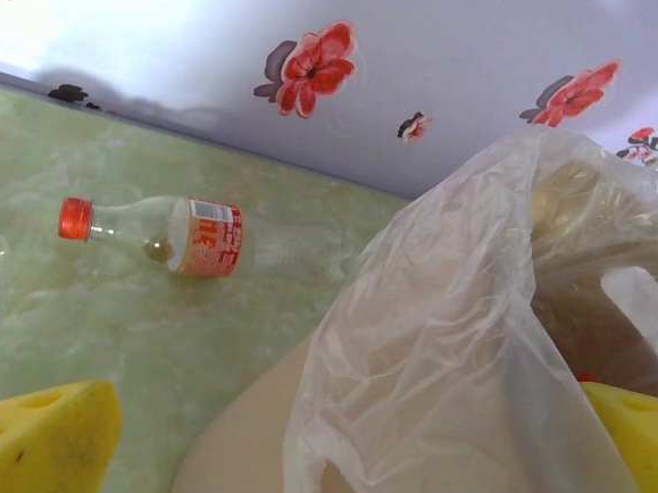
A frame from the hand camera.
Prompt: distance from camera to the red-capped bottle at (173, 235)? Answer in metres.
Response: 0.356

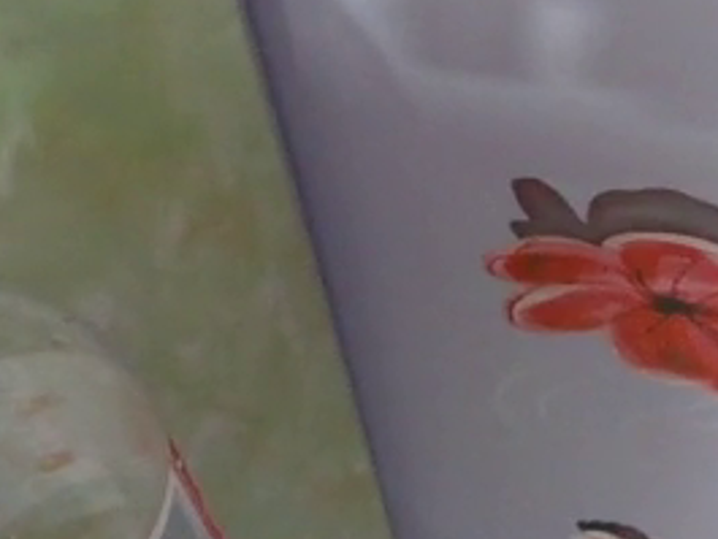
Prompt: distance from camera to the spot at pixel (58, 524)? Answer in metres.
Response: 0.178

